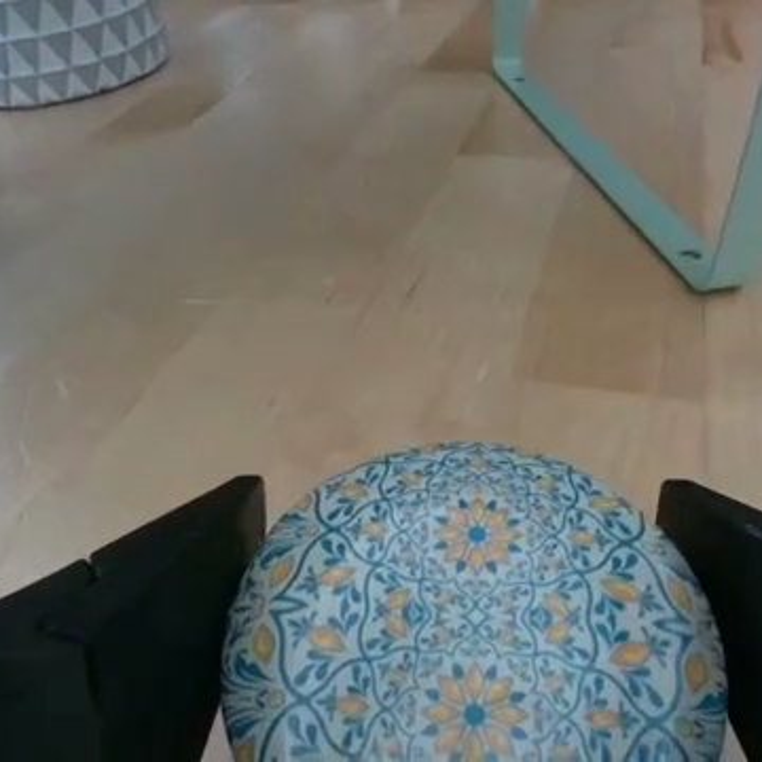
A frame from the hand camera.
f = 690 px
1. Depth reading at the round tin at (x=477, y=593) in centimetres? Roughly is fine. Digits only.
7
